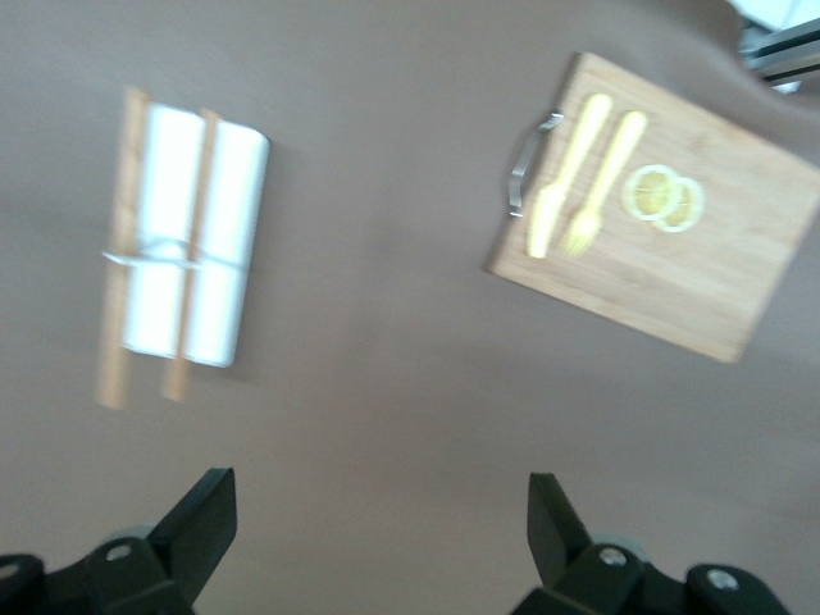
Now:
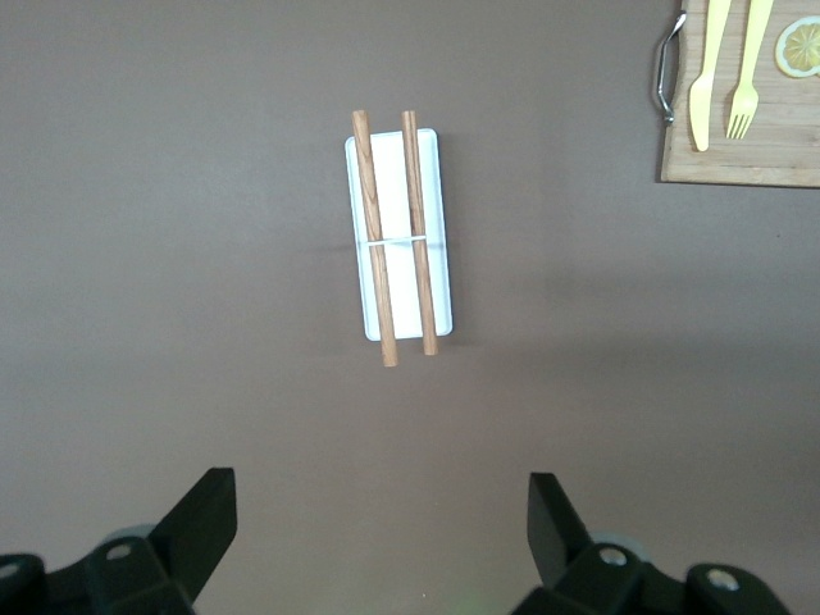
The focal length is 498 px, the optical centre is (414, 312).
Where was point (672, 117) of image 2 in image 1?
[518, 213]
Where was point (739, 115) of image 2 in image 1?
[577, 235]
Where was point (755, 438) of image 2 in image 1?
[504, 537]
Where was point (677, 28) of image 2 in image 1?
[548, 127]
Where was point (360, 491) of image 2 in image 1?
[72, 510]
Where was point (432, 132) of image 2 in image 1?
[262, 137]
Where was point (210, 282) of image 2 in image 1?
out of view
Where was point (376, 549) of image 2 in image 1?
hidden
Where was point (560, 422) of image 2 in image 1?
[322, 483]
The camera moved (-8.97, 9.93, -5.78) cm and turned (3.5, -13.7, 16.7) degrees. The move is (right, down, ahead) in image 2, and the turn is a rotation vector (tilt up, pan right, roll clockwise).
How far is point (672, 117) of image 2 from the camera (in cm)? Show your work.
Match in image 1: (518, 213)
Lens distortion: small
Corrected for the turn = (518, 213) rotated by (-3.5, 13.7, -16.7) degrees = (616, 193)
Shift in y = 193 - 117 = 76 px
Pixels from centre = 193 - 312 = -119 px
Depth = (focal length * move down - pixels from centre * move ahead) / shift = (498 * 9.93 - (-119) * (-5.78)) / 76 = (4945.14 - 687.82) / 76 = 4257.32 / 76 = 56.0 cm
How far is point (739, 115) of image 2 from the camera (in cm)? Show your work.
Match in image 1: (577, 235)
Lens distortion: small
Corrected for the turn = (577, 235) rotated by (-3.5, 13.7, -16.7) degrees = (689, 193)
Shift in y = 193 - 115 = 78 px
Pixels from centre = 193 - 312 = -119 px
Depth = (focal length * move down - pixels from centre * move ahead) / shift = (498 * 9.93 - (-119) * (-5.78)) / 78 = (4945.14 - 687.82) / 78 = 4257.32 / 78 = 54.6 cm
